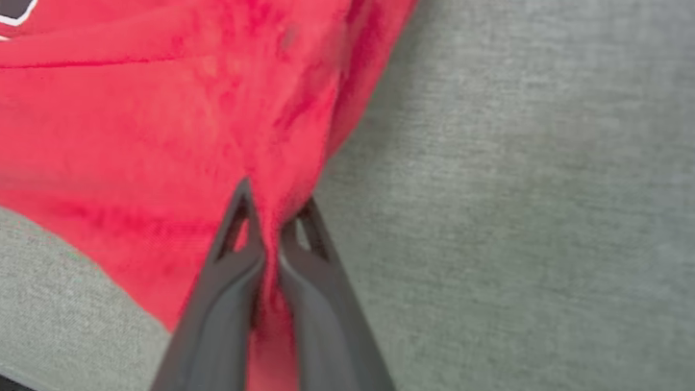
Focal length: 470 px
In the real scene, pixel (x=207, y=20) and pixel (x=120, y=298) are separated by 9.8 cm, point to point.
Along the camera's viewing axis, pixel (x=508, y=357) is 13.4 cm out.
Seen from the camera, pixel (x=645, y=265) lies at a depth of 12.8 cm.
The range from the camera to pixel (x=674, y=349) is 12.7 cm.
